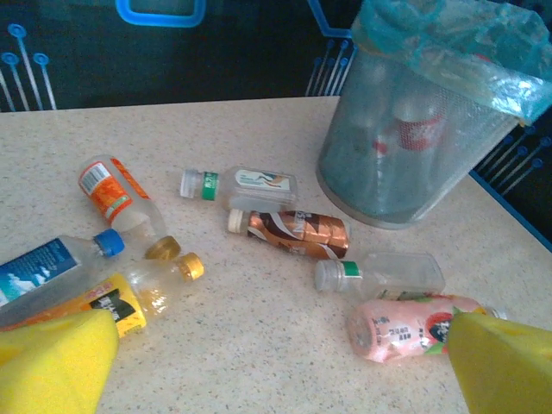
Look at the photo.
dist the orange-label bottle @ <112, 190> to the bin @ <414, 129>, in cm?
Close to 37.5 cm.

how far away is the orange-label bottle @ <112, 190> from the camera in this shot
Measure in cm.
It's roughly 39.8 cm from the lens.

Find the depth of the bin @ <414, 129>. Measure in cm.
Close to 41.6 cm.

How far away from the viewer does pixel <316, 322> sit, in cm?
Looks like 41.6 cm.

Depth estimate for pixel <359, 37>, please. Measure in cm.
42.3 cm, roughly.

